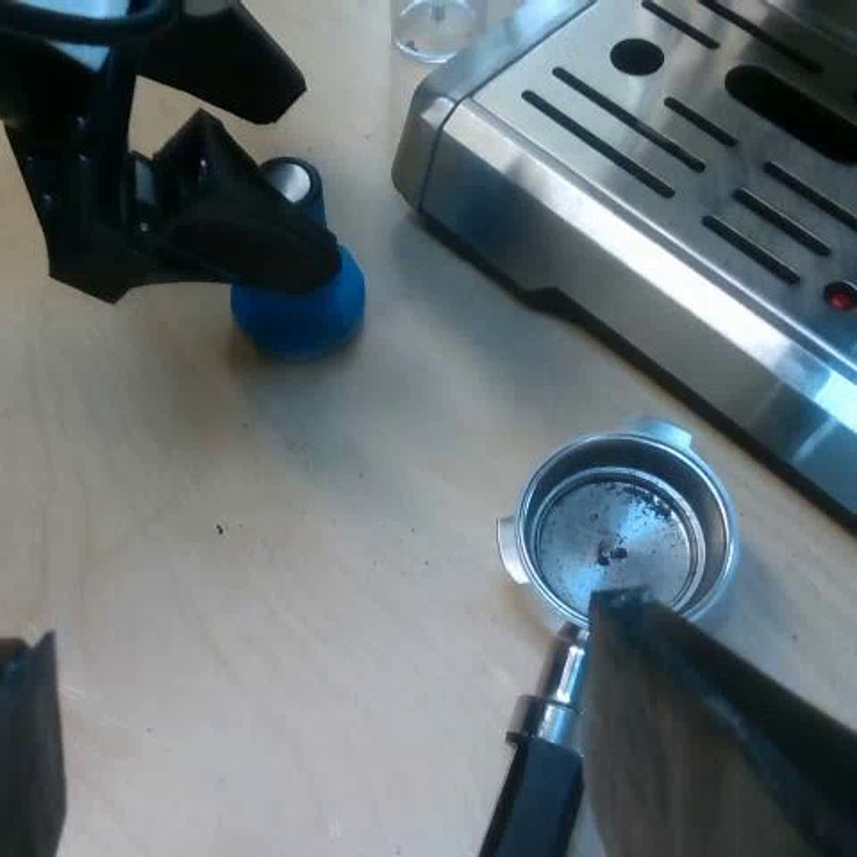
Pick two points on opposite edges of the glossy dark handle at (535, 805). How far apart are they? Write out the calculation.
Actual size: about 2.1 cm
Edge pixels: (500, 794), (576, 819)
Size in the image = sqrt((576 - 500)^2 + (819 - 794)^2) = 80 px
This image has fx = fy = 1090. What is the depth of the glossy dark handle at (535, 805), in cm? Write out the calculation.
Depth = focal length * actual size / size in the image = 1090 * 2.1 / 80 = 28.6 cm
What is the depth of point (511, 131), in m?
0.382
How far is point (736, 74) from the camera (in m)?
0.387
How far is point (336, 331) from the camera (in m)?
0.400
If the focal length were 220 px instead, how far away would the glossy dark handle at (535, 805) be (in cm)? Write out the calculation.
Depth = focal length * actual size / size in the image = 220 * 2.1 / 80 = 5.8 cm
